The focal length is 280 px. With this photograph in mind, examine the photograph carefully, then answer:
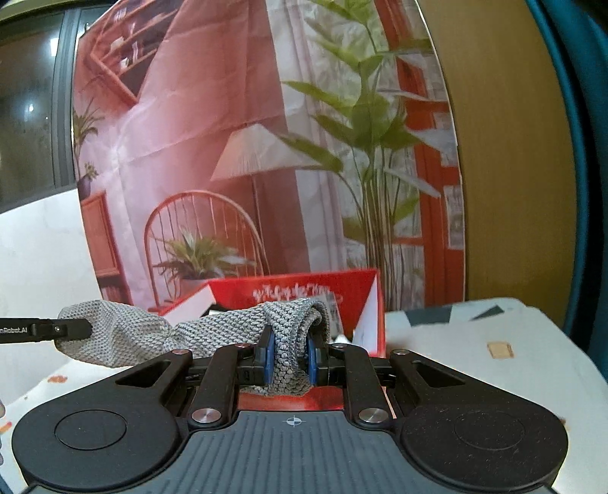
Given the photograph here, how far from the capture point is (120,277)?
2.976 ft

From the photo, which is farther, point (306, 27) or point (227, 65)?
point (227, 65)

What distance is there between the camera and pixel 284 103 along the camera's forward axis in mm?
602

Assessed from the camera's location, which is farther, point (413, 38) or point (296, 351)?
point (413, 38)

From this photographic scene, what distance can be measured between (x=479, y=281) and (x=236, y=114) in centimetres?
73.4

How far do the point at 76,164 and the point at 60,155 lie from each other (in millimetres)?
433

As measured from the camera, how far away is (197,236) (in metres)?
0.769

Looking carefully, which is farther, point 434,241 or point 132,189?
point 132,189

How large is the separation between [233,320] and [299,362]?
1.65 inches

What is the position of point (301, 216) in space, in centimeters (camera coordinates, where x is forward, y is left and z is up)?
(68.5, -2.1, 11.9)

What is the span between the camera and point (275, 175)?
66.6cm

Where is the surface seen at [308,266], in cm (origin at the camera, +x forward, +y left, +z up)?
(72.3, -3.9, 0.0)

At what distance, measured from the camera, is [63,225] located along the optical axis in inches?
38.02

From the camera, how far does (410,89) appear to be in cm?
51.8

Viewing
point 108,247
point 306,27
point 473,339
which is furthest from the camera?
point 108,247

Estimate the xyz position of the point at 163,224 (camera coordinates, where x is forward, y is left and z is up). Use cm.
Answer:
(79.1, 39.1, 12.7)

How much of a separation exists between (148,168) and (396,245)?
0.735m

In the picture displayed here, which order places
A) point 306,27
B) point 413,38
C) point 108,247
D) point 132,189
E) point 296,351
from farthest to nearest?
1. point 108,247
2. point 132,189
3. point 306,27
4. point 413,38
5. point 296,351

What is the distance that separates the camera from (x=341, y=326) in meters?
0.457

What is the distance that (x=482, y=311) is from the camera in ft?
1.550

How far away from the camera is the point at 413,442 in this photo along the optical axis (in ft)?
0.149

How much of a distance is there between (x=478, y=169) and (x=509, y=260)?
0.220 m

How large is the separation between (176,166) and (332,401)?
73.7 centimetres
